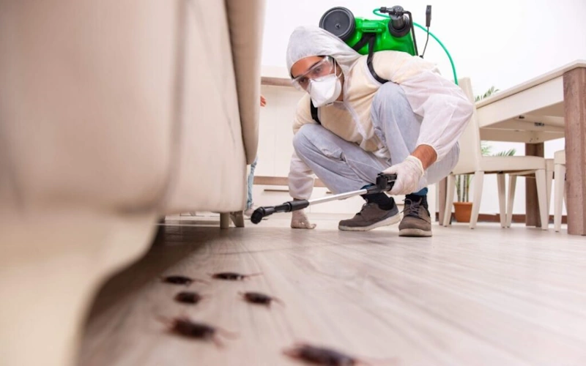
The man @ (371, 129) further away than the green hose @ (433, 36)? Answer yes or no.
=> No.
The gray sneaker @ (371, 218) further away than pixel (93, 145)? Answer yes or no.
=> Yes.
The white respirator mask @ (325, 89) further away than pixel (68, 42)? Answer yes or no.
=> Yes.
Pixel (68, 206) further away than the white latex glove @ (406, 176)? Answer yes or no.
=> No.
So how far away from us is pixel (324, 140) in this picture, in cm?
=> Roughly 269.6 centimetres from the viewpoint.
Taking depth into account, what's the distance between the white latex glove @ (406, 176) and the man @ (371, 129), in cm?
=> Approximately 47.9 centimetres.
